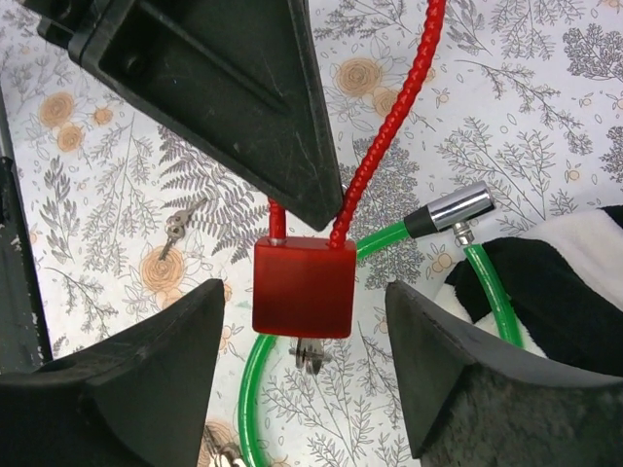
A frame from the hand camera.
Which one is deeper in the image, point column 235, row 152 or point column 483, row 386? point column 235, row 152
How far is point column 390, row 317 located from point column 108, row 49? 12.0 cm
For this photo, is point column 390, row 317 or point column 108, row 49 closer to the camera? point column 108, row 49
Looking at this photo, what's the depth of point column 311, row 88? 12.4 cm
Quick one: depth of point column 271, row 354? 31.8 cm
Give me the depth of point column 597, row 96. 33.3 cm
Estimate the distance that separates point column 483, row 386 and point column 597, row 96. 35.6 cm
How far are point column 311, row 88 and point column 271, row 354 from each other? 23.8 cm
